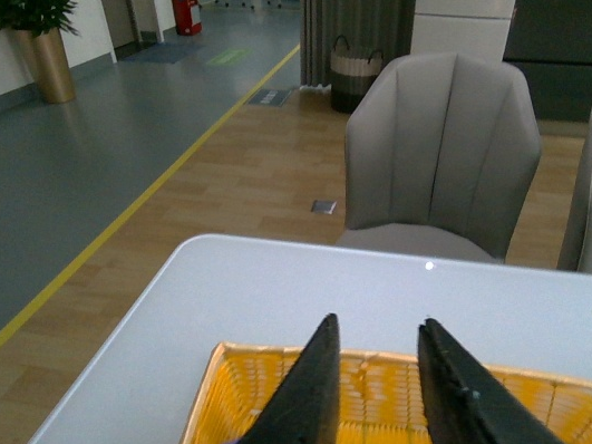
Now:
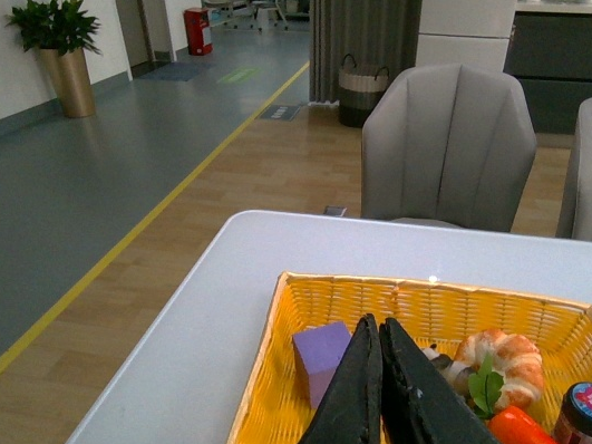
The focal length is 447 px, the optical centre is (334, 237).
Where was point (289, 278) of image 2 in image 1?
[226, 351]
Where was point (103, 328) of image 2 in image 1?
[70, 339]
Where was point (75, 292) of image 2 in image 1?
[42, 299]
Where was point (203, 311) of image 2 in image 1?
[129, 379]
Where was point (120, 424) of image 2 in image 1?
out of view
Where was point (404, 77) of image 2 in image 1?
[392, 68]
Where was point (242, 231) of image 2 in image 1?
[193, 261]
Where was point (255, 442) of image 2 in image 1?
out of view
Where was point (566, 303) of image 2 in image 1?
[585, 385]
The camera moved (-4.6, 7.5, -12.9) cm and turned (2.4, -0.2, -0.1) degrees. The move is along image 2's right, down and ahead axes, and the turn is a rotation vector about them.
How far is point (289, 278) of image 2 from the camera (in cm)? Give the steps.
Match in image 1: (226, 351)
Lens distortion: small
With the camera's turn undone = (226, 351) rotated by (-2.4, 0.2, 0.1) degrees = (226, 371)
Disparity in y = 371 − 278 = 93 px
Pixels from centre = 371 − 237 = 134 px
Depth = (focal length × move down − pixels from centre × move ahead) ÷ disparity = (447 × 7.5 − 134 × (-12.9)) ÷ 93 = (3352.5 − (-1728.6)) ÷ 93 = 5081.1 ÷ 93 = 54.6 cm
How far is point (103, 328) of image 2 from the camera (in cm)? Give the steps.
Match in image 1: (70, 339)
Lens distortion: small
With the camera's turn undone = (70, 339) rotated by (-2.4, 0.2, 0.1) degrees = (69, 358)
Disparity in x = 69 − 103 = -34 px
Pixels from centre = 69 − 334 = -265 px
Depth = (focal length × move right − pixels from centre × move ahead) ÷ disparity = (447 × (-4.6) − (-265) × (-12.9)) ÷ (-34) = (-2056.2 − 3418.5) ÷ (-34) = -5474.7 ÷ (-34) = 161.0 cm
